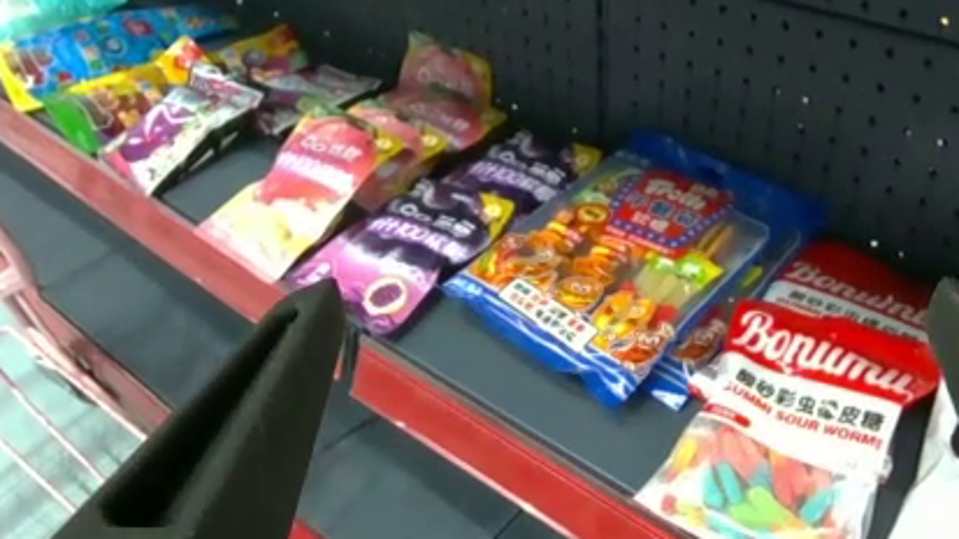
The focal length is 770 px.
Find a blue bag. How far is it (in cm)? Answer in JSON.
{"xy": [632, 240], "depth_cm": 55.4}
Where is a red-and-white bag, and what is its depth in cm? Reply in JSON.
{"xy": [797, 417], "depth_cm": 43.7}
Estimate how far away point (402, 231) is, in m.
0.602
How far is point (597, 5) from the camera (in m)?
0.620
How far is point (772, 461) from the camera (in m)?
0.429
